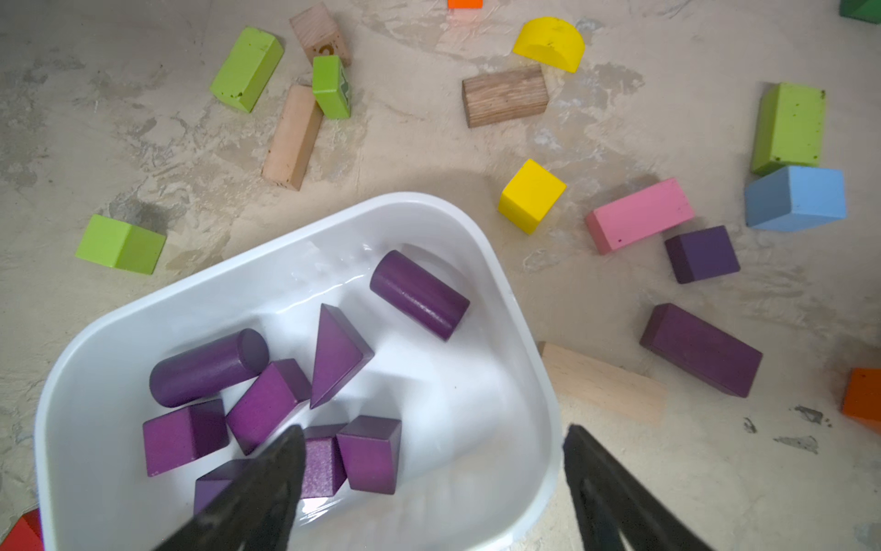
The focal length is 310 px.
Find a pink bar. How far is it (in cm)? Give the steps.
Location: (639, 215)
Edges: (630, 195), (647, 237)
Size in the image = √((647 - 630)² + (237 - 195)²) = 45 px
Physical size ≈ 2.9 cm
Depth = focal length × physical size / size in the image = 310 × 2.9 / 45 = 20.0 cm
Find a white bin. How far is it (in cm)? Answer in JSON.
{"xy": [409, 198], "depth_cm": 16.8}
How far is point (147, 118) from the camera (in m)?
0.27
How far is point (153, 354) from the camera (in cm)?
20.7
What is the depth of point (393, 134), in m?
0.25
